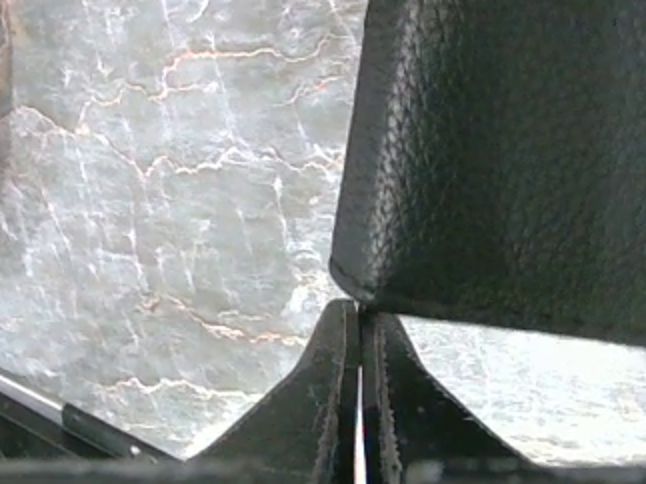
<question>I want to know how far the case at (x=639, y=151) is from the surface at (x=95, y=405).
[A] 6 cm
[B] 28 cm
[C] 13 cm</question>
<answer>B</answer>
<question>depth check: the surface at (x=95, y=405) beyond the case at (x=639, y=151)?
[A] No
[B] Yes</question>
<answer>B</answer>
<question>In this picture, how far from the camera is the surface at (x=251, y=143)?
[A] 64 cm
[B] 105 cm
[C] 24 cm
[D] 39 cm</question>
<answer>C</answer>
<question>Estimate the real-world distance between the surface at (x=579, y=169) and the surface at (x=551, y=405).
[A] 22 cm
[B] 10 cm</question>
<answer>B</answer>
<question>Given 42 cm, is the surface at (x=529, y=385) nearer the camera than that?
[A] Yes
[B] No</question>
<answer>A</answer>
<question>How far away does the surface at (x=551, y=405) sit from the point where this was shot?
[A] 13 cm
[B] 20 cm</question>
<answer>B</answer>
